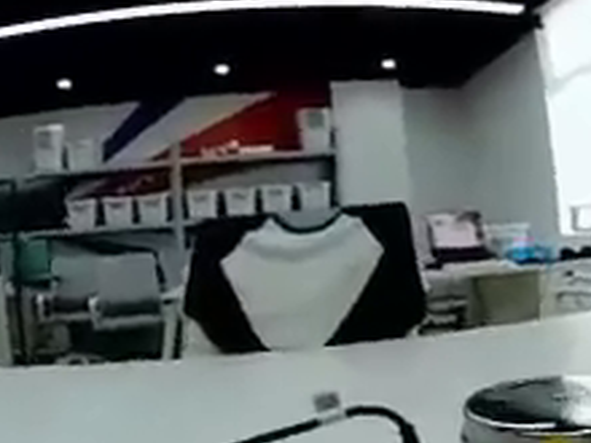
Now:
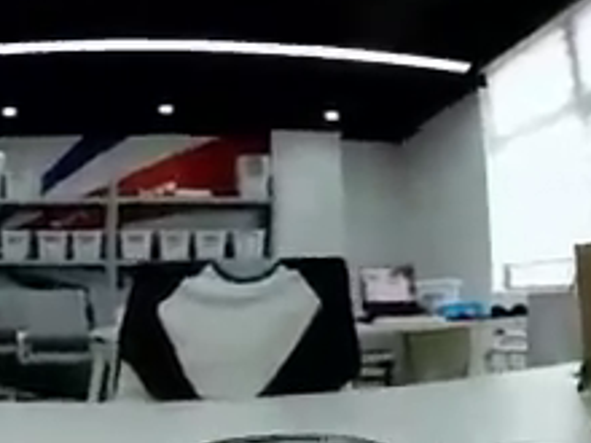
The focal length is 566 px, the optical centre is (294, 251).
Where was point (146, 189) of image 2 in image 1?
[208, 149]
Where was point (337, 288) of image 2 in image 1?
[399, 234]
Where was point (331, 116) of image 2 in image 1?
[388, 65]
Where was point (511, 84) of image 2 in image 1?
[566, 24]
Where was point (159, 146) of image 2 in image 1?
[219, 106]
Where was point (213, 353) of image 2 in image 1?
[278, 305]
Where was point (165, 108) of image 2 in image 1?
[221, 68]
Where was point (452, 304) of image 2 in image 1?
[520, 248]
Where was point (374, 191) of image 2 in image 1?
[437, 138]
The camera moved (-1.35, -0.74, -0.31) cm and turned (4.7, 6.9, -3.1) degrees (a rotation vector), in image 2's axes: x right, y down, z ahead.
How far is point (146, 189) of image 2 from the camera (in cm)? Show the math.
Same point in image 1: (208, 149)
Lens distortion: small
Without the rotation = (208, 149) rotated by (-4.7, -6.9, 3.1) degrees = (143, 188)
Shift in x = 143 - 146 = -3 px, too small to triangulate
Estimated depth ≈ 514.1 cm
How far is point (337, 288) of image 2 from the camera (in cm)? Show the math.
Same point in image 1: (399, 234)
Lens distortion: small
Without the rotation = (399, 234) rotated by (-4.7, -6.9, 3.1) degrees = (329, 284)
Shift in x = 329 - 337 = -8 px, too small to triangulate
Estimated depth ≈ 107.2 cm
